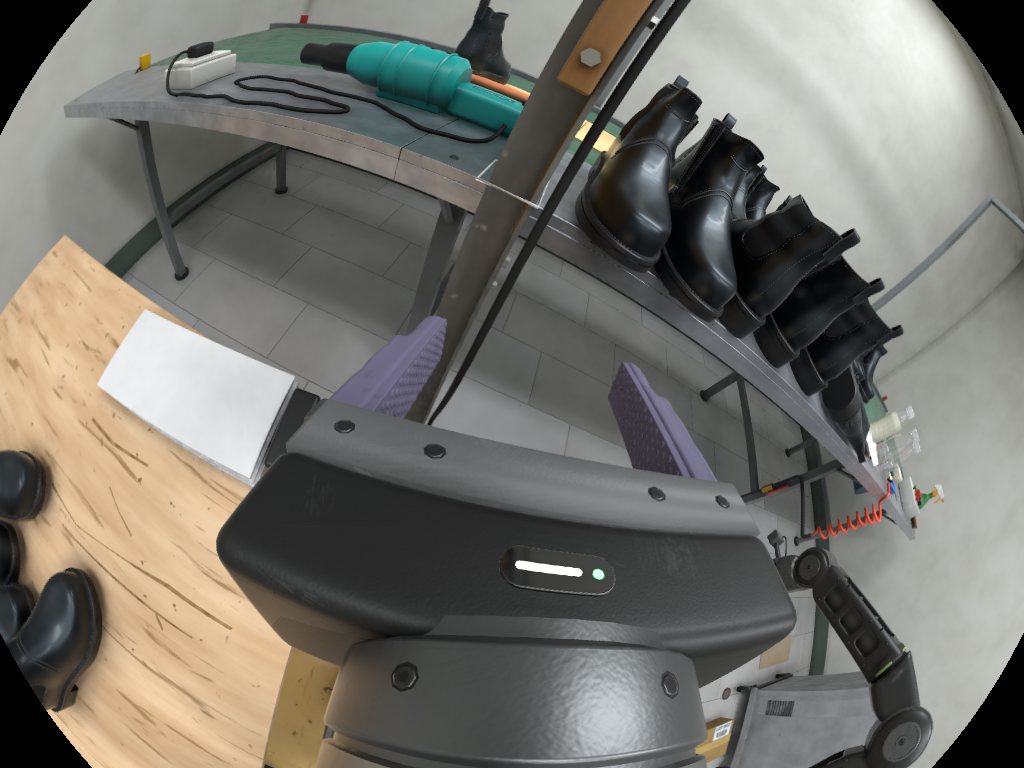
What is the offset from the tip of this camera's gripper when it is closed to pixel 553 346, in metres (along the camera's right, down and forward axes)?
(0.164, -0.144, 1.243)

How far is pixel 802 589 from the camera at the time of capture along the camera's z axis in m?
0.338

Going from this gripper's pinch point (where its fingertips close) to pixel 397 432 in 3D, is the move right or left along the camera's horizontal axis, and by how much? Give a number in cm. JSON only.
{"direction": "left", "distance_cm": 3.5}

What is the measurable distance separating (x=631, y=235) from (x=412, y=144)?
235 mm

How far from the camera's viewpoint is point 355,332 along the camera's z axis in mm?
1094

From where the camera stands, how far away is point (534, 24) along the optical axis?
82.9cm

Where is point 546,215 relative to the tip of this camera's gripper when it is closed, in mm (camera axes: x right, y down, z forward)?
(11, -92, 11)

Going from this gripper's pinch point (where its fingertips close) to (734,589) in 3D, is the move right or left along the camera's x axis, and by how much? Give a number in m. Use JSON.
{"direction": "right", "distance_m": 0.032}

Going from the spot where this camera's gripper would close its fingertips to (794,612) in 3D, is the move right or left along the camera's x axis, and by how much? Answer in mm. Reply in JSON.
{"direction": "right", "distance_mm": 47}

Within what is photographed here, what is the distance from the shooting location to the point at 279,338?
0.963 m

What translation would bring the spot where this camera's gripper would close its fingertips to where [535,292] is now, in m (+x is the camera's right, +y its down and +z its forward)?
(0.099, -0.412, 1.368)

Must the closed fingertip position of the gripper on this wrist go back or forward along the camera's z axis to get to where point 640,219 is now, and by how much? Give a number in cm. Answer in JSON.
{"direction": "forward", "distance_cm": 6.4}

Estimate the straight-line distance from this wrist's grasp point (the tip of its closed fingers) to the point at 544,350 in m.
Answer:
1.224

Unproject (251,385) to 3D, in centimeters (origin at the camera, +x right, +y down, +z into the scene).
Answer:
(-30.9, 0.2, 32.5)

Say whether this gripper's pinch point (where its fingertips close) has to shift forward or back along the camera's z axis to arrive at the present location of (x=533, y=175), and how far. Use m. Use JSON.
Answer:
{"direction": "forward", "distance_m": 0.028}

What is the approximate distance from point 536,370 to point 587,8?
123.4 cm

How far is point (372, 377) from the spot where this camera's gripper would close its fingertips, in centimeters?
9.7

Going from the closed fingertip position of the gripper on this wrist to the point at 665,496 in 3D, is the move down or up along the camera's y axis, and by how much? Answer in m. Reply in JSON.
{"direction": "down", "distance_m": 0.039}

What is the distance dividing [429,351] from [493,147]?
0.326 metres

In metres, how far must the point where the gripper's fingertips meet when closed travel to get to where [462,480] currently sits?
0.127
